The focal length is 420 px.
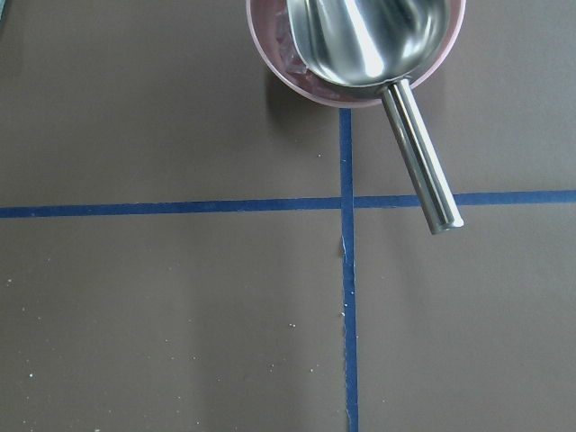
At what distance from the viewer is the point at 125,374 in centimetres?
37.7

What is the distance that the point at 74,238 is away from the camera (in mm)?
381

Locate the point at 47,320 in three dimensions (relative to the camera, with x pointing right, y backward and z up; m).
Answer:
(-0.224, -0.384, -0.098)

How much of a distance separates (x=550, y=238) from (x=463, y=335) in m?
0.11

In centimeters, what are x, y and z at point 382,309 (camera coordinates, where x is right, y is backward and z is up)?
(7.9, -35.3, -8.0)

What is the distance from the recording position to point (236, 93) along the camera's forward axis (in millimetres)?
365

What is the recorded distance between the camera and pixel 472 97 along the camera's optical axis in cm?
34.4

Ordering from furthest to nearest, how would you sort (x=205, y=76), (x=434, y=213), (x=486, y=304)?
(x=205, y=76) → (x=486, y=304) → (x=434, y=213)

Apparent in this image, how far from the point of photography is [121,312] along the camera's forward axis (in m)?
0.38

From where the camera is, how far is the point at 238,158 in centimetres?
36.5

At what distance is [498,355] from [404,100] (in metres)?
0.23

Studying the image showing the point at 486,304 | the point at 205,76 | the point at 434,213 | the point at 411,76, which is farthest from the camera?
the point at 205,76

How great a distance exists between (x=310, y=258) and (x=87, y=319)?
0.21 m

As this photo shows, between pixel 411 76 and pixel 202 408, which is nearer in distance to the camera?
pixel 411 76

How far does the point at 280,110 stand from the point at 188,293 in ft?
0.59

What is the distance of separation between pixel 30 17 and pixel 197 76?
0.562 feet

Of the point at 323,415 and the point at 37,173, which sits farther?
the point at 37,173

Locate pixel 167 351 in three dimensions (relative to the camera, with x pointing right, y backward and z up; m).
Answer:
(-0.109, -0.372, -0.122)

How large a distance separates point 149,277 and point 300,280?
0.14m

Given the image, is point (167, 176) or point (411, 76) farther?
point (167, 176)

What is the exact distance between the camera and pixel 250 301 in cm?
36.4

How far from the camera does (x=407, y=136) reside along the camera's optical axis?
24.8 cm

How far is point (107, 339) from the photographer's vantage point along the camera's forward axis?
14.88 inches
